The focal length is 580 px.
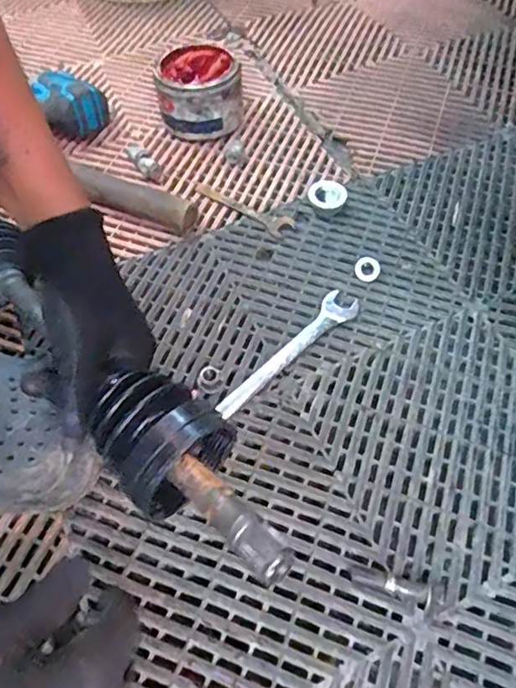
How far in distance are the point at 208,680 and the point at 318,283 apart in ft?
1.09

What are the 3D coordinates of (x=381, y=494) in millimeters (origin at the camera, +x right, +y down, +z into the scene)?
(96, 113, 462)

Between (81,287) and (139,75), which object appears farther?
(139,75)

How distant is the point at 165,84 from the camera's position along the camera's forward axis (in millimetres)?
633

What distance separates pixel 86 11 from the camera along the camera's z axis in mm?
903

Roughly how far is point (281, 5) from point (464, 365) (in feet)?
2.21

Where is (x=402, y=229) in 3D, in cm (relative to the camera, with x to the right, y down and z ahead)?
(15.5, -12.3, 60.4)

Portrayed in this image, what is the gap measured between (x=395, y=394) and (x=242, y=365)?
13.5 centimetres

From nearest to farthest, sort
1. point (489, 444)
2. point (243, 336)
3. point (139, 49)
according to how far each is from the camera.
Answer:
point (489, 444), point (243, 336), point (139, 49)

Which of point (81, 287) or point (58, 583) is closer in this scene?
point (58, 583)

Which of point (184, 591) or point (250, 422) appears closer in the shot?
point (184, 591)

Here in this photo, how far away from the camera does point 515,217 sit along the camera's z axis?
60.6 centimetres

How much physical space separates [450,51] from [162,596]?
752 mm

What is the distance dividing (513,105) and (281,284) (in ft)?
1.38

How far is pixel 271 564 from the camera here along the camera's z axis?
11.49 inches

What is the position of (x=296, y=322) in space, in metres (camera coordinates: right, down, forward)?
(0.036, -0.021, 0.544)

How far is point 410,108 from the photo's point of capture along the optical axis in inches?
27.64

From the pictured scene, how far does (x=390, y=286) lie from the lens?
1.854 ft

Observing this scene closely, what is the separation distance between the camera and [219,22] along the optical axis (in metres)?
0.85

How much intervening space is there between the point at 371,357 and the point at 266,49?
541 millimetres

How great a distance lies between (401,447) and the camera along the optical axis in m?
0.48

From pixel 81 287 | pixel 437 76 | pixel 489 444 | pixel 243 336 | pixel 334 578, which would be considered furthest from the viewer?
pixel 437 76

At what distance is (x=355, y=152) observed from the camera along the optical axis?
67.8 centimetres
